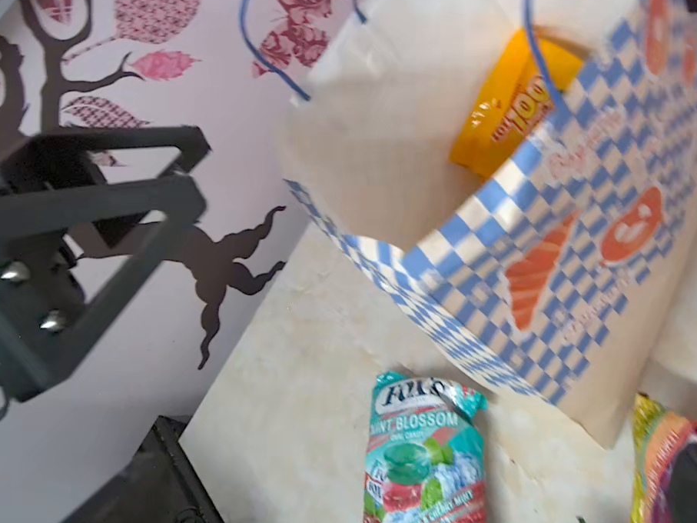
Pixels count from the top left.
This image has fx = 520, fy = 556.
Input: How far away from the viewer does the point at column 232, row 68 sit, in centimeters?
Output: It's 72.0 centimeters away.
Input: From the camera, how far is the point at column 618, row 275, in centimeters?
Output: About 31.1 centimeters.
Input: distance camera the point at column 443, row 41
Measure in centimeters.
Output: Its depth is about 43.1 centimeters.
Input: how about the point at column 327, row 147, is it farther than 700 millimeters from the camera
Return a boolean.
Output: false
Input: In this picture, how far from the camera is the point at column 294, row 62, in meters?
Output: It's roughly 0.766 meters from the lens.
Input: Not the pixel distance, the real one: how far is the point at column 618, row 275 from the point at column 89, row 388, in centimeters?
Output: Looks like 68.8 centimeters.
